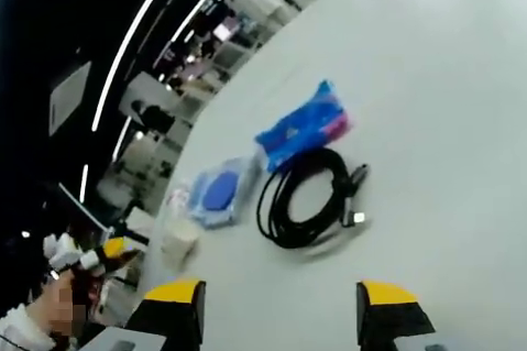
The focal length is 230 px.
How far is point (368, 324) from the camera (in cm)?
6.9
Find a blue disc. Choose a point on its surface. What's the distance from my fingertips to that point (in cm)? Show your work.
Where the fingertips would meet: at (295, 267), depth ≈ 12.8 cm
Blue disc: at (218, 195), depth ≈ 39.4 cm
Forward = object depth - fingertip depth = 39.4 - 12.8 = 26.6 cm
Right of the fingertips ≈ -11.1 cm
Down from the fingertips ≈ -1.6 cm
Straight-line distance = sqrt(forward^2 + right^2 + down^2) = sqrt(26.6^2 + (-11.1)^2 + (-1.6)^2) = 28.9 cm
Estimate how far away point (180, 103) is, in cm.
278.7
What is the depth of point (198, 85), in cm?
278.7
